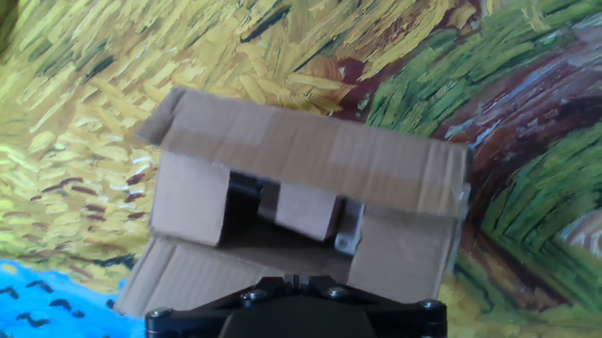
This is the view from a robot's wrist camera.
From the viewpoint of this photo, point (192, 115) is 28.9 centimetres away.
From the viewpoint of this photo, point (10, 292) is 50.9 centimetres away.
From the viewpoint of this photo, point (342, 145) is 26.7 centimetres away.
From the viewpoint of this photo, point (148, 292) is 29.4 centimetres away.
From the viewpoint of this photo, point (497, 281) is 38.9 centimetres away.
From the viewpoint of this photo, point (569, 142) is 37.5 centimetres away.
